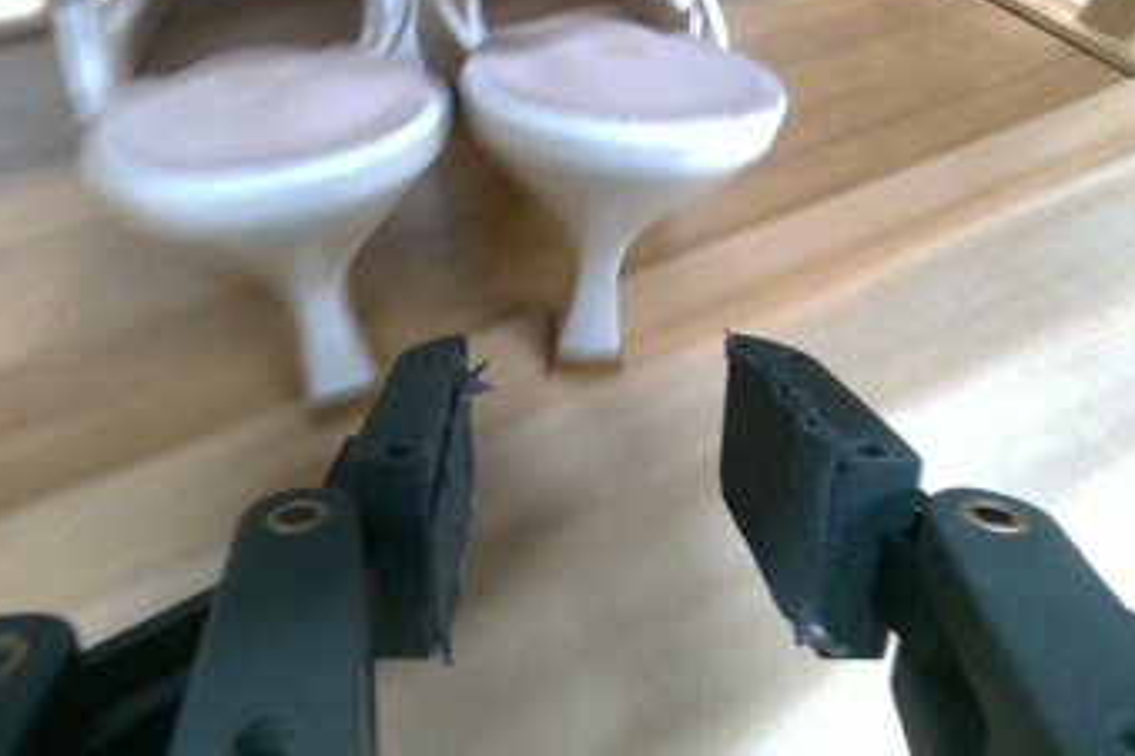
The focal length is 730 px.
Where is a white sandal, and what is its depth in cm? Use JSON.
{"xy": [252, 155], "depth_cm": 9.3}
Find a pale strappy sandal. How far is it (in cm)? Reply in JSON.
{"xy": [624, 112], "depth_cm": 13.5}
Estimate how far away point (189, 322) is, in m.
0.17
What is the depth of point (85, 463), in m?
0.15
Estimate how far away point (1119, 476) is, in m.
0.16
